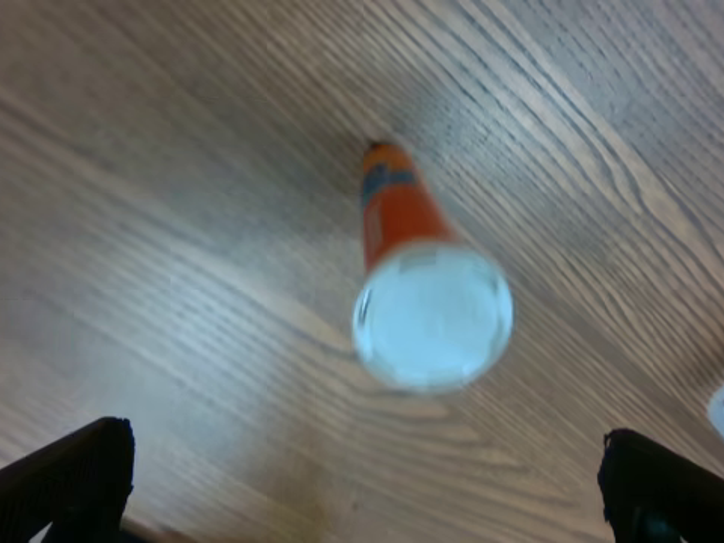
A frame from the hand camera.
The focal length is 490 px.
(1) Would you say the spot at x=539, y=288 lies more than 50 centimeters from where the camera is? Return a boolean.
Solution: False
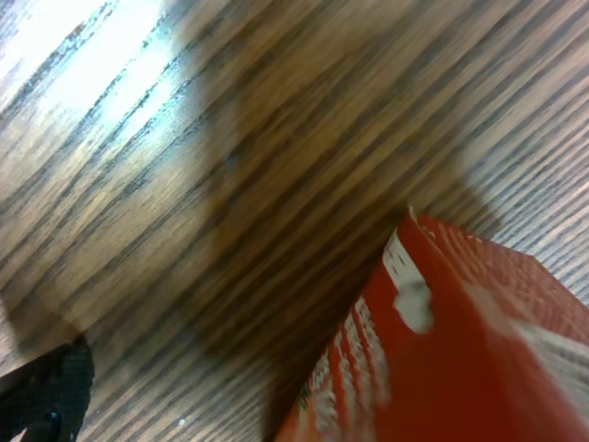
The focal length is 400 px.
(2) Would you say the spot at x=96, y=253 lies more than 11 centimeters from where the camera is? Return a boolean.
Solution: False
